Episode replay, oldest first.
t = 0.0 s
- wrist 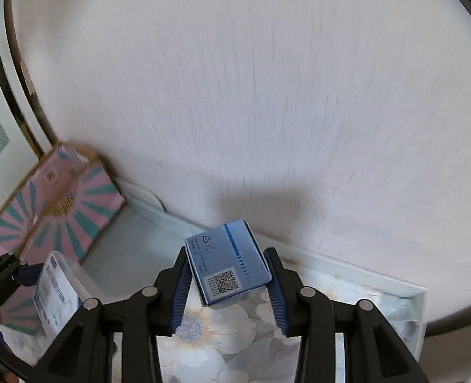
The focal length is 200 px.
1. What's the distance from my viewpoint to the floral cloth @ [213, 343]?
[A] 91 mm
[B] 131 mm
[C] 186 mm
[C] 186 mm
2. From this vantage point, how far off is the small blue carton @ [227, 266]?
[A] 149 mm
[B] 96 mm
[B] 96 mm
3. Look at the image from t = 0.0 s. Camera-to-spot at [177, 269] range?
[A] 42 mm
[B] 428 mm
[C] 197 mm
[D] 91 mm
[D] 91 mm
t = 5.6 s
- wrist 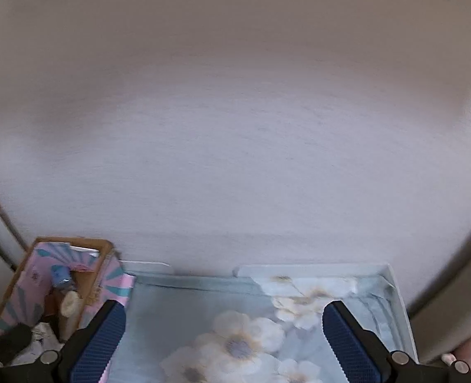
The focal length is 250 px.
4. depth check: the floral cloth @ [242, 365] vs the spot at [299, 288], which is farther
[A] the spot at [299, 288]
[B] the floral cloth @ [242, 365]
[A] the spot at [299, 288]
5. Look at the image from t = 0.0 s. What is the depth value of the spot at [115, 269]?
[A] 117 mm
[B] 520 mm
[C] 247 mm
[C] 247 mm
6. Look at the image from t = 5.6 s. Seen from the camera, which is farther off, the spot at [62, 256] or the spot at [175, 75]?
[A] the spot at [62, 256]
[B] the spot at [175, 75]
[A] the spot at [62, 256]
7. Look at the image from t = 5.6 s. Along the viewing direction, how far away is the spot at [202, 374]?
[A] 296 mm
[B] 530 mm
[A] 296 mm
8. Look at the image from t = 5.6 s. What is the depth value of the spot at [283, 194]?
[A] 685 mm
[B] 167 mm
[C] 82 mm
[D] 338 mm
[D] 338 mm
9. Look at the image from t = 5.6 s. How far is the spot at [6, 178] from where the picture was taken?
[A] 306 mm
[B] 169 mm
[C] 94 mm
[A] 306 mm
